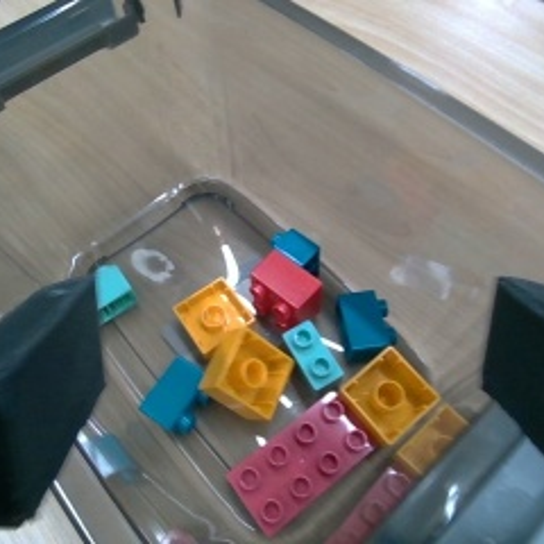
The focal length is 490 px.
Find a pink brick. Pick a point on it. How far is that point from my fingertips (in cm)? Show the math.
Where the fingertips would meet: at (291, 300), depth ~ 11.2 cm
Pink brick: at (284, 474), depth ~ 21.6 cm
Forward = object depth - fingertip depth = 21.6 - 11.2 = 10.4 cm
Right of the fingertips ~ 0.5 cm
Down from the fingertips ~ 8.3 cm
Distance = sqrt(forward**2 + right**2 + down**2) = sqrt(10.4**2 + 0.5**2 + 8.3**2) = 13.3 cm
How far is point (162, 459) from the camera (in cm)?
23.7
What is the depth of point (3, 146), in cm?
22.8
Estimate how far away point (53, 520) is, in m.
0.227
